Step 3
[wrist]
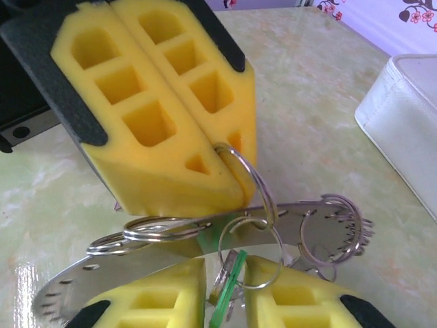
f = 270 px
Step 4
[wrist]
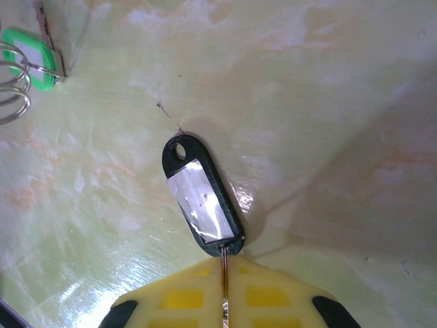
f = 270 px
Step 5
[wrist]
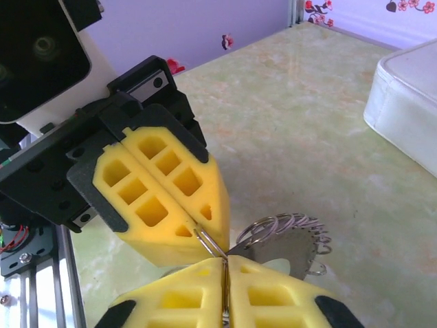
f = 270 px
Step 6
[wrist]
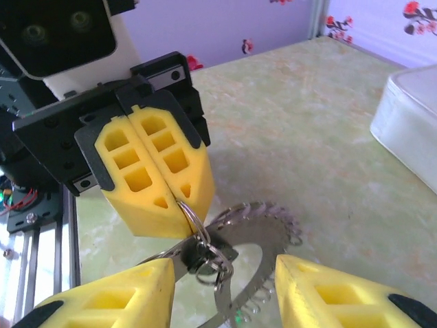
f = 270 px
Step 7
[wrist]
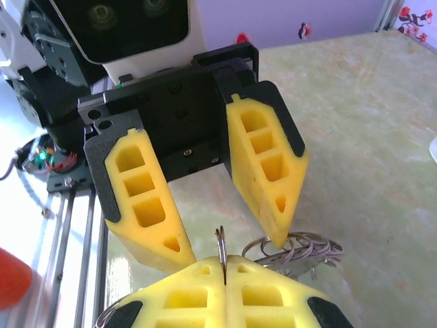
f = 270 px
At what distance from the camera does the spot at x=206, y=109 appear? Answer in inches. 5.7
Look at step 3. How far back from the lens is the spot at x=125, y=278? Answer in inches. 3.5
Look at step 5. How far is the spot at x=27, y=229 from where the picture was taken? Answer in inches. 14.9
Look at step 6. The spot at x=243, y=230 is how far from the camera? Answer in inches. 4.9
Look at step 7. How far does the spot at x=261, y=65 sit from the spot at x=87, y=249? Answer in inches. 19.2
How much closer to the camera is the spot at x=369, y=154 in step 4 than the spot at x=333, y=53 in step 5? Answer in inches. 20.8
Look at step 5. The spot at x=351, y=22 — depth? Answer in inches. 25.9
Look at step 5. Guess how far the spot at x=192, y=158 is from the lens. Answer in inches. 4.6
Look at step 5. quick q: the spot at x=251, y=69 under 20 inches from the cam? no
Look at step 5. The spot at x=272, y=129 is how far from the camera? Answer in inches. 18.1
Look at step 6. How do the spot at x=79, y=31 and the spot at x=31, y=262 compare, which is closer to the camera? spot at x=79, y=31
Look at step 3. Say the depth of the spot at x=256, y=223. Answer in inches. 3.1
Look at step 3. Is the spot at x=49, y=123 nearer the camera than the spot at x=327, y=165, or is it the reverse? spot at x=49, y=123
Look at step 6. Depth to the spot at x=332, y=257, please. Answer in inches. 12.0
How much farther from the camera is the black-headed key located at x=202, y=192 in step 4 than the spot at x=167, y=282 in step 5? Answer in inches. 1.0
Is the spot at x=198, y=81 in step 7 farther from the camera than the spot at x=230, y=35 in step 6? no
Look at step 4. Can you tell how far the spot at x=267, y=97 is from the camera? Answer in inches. 3.1
